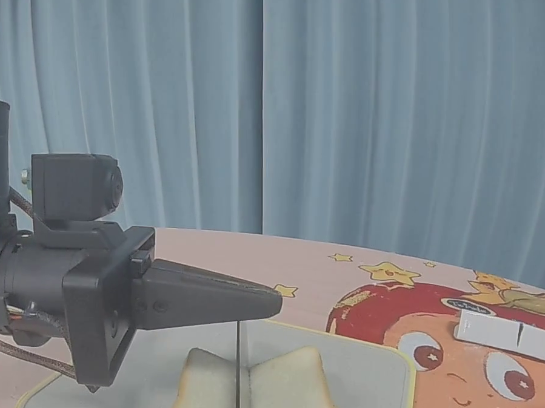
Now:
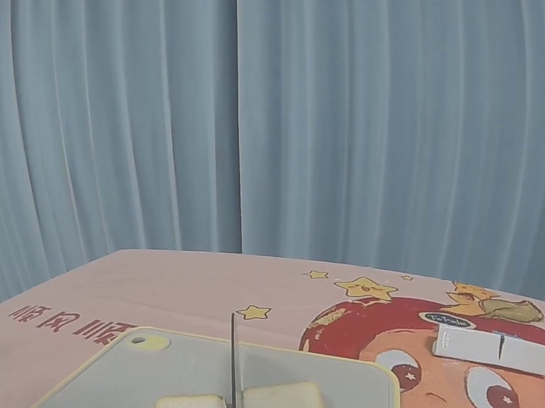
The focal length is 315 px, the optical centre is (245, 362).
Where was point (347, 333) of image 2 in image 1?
[372, 314]
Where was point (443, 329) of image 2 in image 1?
[464, 315]
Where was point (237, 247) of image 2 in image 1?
[259, 224]
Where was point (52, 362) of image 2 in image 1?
hidden
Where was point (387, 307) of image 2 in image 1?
[410, 291]
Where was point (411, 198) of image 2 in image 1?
[434, 186]
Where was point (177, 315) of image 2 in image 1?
hidden
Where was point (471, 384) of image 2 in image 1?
[490, 368]
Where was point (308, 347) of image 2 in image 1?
[335, 326]
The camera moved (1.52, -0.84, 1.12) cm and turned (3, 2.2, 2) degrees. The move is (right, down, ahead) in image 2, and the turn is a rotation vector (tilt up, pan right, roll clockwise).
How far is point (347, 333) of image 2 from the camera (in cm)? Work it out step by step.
Same point in image 1: (372, 314)
Lens distortion: too large to triangulate
Depth ≈ 30.0 cm
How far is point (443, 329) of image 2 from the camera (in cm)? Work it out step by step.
Same point in image 1: (464, 315)
Lens distortion: too large to triangulate
Depth ≈ 25.1 cm
